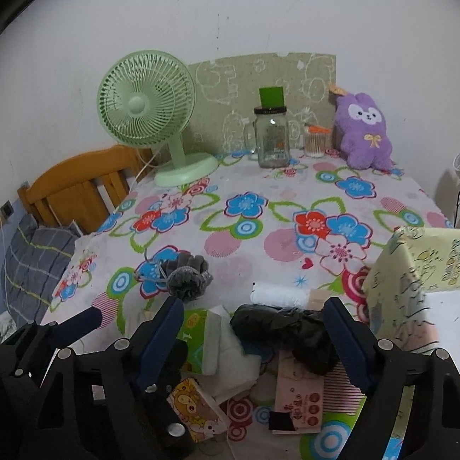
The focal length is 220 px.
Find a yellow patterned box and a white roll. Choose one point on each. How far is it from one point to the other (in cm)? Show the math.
Yellow patterned box: pixel (413, 281), depth ≈ 11.1 cm
White roll: pixel (269, 294), depth ≈ 21.3 cm
Offset in the image plane ≈ 9.0 cm
Depth offset = 21.3 - 11.1 = 10.2 cm
Straight-line distance = √(offset in the image plane² + depth offset²) = √(9.0² + 10.2²) = 13.6 cm
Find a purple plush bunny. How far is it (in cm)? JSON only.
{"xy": [365, 144], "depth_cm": 40.7}
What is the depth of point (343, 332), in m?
0.085
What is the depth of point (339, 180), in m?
0.406
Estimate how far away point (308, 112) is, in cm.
49.7
